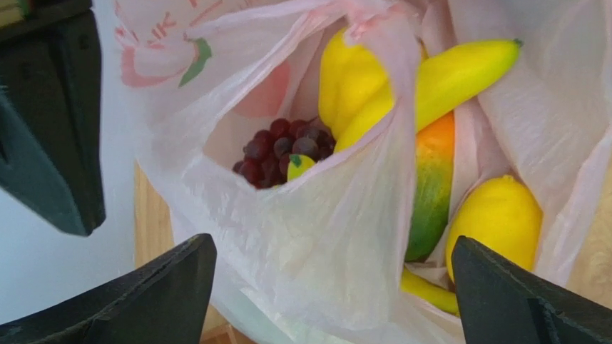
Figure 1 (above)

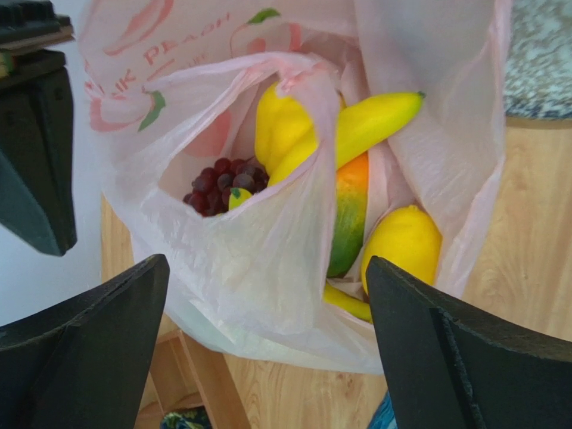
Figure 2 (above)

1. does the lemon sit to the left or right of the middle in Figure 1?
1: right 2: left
1
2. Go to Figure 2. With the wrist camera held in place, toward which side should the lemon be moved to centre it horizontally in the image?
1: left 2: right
1
